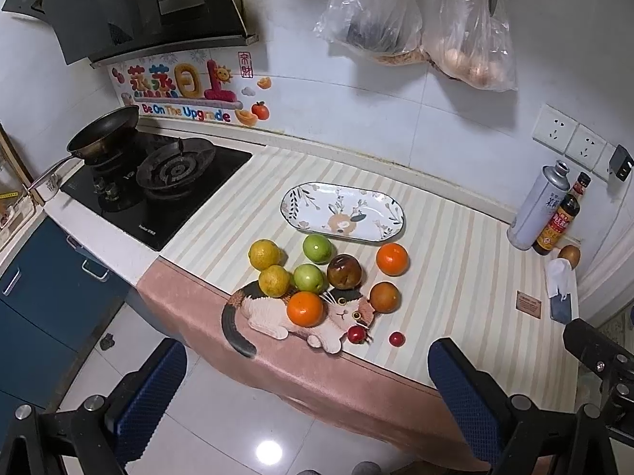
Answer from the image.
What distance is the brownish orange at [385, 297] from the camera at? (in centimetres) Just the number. 49.6
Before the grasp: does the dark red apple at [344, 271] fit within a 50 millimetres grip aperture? Nope.
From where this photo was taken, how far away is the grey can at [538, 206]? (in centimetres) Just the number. 49.6
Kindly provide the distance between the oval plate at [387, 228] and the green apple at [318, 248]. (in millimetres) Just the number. 177
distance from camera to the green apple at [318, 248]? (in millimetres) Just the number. 566
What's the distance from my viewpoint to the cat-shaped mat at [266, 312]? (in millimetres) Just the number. 538
